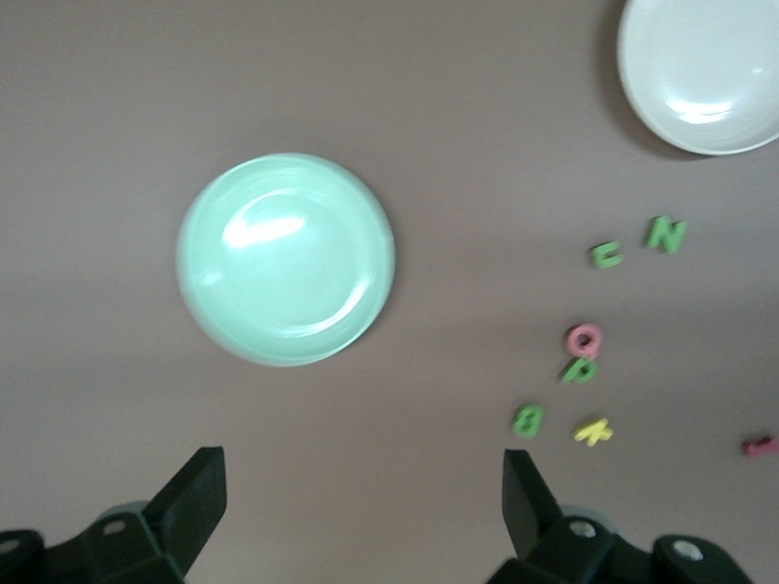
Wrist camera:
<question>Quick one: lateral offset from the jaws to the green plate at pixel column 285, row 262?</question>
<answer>98 mm to the left, approximately.</answer>
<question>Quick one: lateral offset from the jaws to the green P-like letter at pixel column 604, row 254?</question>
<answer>223 mm to the right, approximately.</answer>
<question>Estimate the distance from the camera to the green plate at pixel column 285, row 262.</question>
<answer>470 mm.</answer>
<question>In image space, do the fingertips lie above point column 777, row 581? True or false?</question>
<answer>True.</answer>
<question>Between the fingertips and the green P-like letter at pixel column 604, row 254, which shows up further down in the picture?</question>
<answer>The fingertips are further down in the picture.</answer>
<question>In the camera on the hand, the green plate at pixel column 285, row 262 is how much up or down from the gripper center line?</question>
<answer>Approximately 70 mm up.</answer>
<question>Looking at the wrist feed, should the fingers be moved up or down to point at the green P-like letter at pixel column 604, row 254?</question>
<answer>Camera frame says up.</answer>
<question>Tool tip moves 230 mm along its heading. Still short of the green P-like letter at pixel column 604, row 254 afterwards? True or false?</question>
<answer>true</answer>
